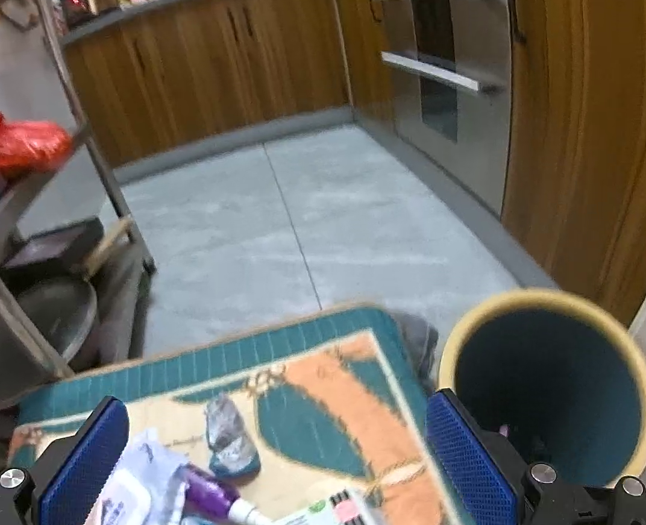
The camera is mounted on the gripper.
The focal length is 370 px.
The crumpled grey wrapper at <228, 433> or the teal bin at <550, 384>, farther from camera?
teal bin
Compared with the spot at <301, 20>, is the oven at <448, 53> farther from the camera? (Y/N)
N.
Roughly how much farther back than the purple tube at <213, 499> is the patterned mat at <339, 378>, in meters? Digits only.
0.113
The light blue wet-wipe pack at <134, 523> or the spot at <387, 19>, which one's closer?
light blue wet-wipe pack at <134, 523>
